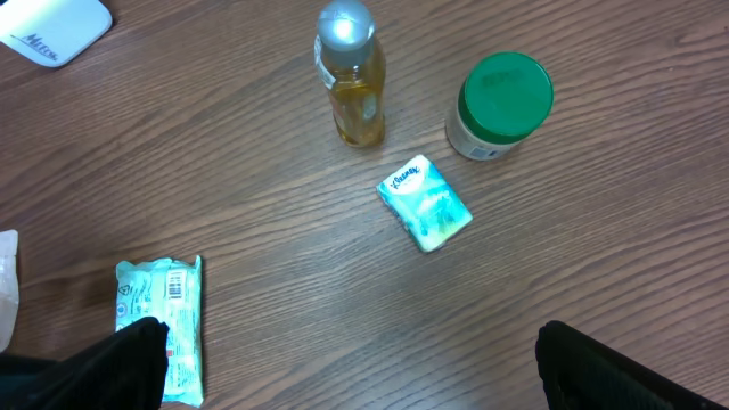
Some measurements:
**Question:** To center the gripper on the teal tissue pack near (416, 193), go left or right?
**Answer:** Right

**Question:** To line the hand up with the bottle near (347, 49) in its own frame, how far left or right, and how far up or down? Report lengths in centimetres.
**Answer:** Left: 0.8 centimetres; up: 6.4 centimetres

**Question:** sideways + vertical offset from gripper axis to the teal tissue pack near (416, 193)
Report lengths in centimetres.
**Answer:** Right: 4.6 centimetres; down: 5.4 centimetres

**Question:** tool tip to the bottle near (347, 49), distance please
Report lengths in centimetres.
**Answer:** 16.1 centimetres

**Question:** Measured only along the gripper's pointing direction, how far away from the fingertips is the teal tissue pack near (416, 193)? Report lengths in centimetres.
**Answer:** 22.5 centimetres

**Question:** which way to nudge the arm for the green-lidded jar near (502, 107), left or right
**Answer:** Right

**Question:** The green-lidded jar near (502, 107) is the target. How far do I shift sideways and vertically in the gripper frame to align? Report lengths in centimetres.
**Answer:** Right: 10.2 centimetres; up: 2.3 centimetres

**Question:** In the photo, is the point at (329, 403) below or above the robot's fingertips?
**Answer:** Below

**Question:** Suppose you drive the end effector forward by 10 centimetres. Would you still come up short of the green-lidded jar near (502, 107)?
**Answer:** Yes

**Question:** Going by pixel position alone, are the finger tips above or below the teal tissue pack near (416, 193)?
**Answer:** Below

